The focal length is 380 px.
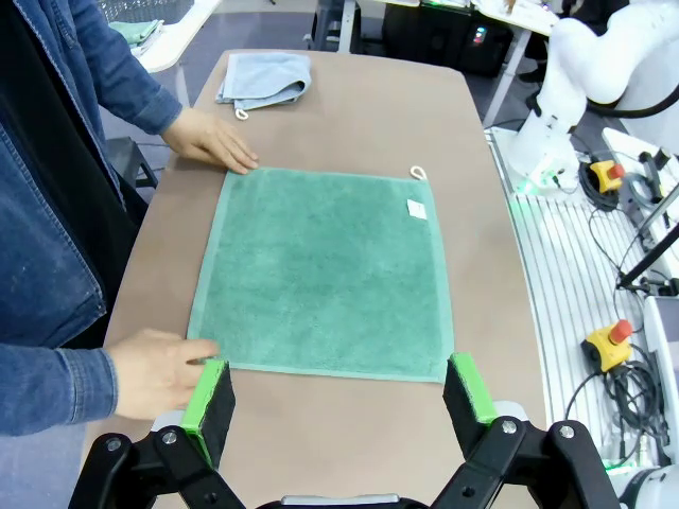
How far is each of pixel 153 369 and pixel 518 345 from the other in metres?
0.463

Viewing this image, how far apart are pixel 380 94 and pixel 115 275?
0.618 meters

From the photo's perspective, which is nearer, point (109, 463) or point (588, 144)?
point (109, 463)

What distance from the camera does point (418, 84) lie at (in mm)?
806

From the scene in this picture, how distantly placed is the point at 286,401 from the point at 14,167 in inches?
15.34

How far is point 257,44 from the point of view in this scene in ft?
8.283

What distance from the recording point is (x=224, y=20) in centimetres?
275.7

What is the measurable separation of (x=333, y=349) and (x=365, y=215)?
217 millimetres

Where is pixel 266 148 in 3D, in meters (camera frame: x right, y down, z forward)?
(-0.125, -0.197, 0.647)

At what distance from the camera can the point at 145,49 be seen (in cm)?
83.5

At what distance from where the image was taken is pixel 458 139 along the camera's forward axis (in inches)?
27.95

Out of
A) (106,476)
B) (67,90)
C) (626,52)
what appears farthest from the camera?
(626,52)

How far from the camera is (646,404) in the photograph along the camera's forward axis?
0.576 metres

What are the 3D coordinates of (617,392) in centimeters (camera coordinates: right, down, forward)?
(53.7, 25.3, 57.1)

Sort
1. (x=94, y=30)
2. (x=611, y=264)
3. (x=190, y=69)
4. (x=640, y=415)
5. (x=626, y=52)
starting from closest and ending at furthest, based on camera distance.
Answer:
(x=94, y=30) < (x=626, y=52) < (x=640, y=415) < (x=611, y=264) < (x=190, y=69)

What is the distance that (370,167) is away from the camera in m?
0.643

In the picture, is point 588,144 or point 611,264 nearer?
point 611,264

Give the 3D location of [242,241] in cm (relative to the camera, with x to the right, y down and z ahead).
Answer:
(-13.7, -2.9, 53.9)

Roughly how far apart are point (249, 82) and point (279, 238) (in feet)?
1.282

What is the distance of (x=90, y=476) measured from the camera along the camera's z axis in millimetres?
74

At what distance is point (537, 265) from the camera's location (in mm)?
743

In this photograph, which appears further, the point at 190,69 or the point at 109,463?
the point at 190,69

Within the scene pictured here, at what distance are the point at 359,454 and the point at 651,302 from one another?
0.725 metres
